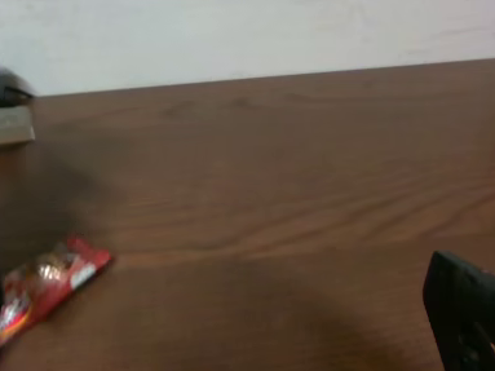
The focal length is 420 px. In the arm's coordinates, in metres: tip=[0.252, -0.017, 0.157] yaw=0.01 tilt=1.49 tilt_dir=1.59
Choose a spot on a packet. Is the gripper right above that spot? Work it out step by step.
Packet: at (44, 281)
Going straight down, the gripper lands: below the image
Offset right in the image ≈ -0.125 m
Offset up in the image ≈ 0.138 m
Image right, in the arm's axes = (cos(yaw), sin(yaw)) = (cos(0.01), sin(0.01)) = (1.000, 0.010)
Image up, in the arm's axes = (-sin(yaw), cos(yaw)) = (-0.010, 1.000)
Move = offset right × image right + offset up × image up = -0.125 × (1.000, 0.010) + 0.138 × (-0.010, 1.000) = (-0.126, 0.137) m
New position = tip + move = (0.252, -0.017) + (-0.126, 0.137) = (0.126, 0.120) m
Distance to move = √((-0.126)² + 0.137²) = 0.186 m
Lined up (within 0.02 m)? 0.186 ≥ 0.02, so no
